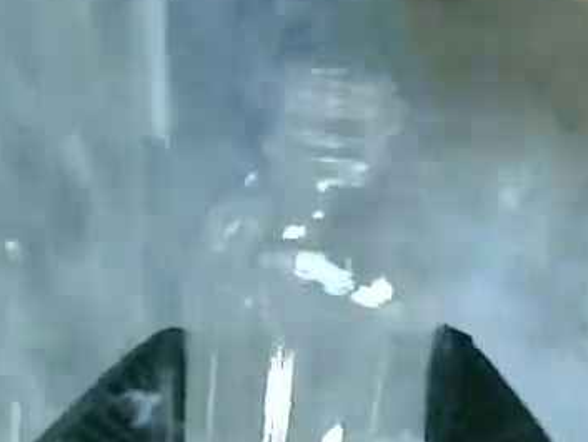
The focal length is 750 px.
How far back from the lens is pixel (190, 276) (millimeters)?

Approximately 139 mm.

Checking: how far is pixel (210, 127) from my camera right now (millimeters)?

The camera is 131 mm from pixel (210, 127).

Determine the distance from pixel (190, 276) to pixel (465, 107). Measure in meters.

That's roughly 0.058 m.

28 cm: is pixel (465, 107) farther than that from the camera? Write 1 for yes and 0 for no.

0

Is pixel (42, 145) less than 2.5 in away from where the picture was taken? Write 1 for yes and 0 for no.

0

